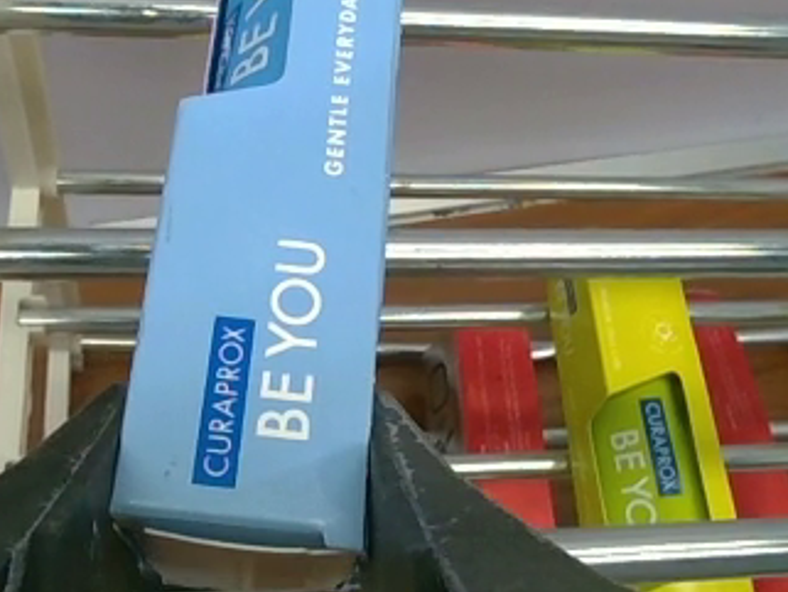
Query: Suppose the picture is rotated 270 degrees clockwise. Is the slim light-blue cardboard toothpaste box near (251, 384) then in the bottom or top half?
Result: bottom
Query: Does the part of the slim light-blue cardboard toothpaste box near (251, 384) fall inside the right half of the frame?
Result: no
